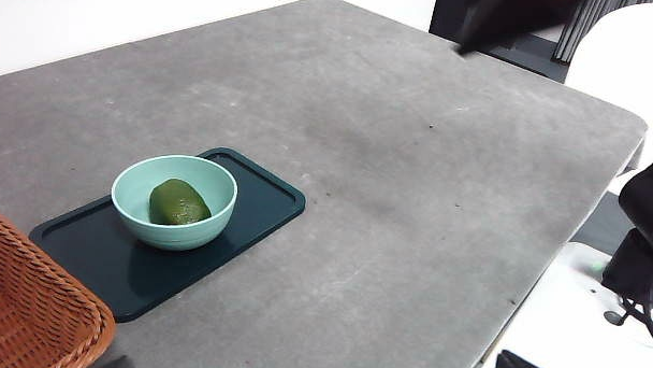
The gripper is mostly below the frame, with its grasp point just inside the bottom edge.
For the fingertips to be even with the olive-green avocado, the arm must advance 37.5 cm.
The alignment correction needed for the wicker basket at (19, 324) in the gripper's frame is 25.2 cm to the left and 13.3 cm down.
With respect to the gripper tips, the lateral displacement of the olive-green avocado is 14.2 cm to the left.
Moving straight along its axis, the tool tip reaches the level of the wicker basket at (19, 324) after 26.0 cm.
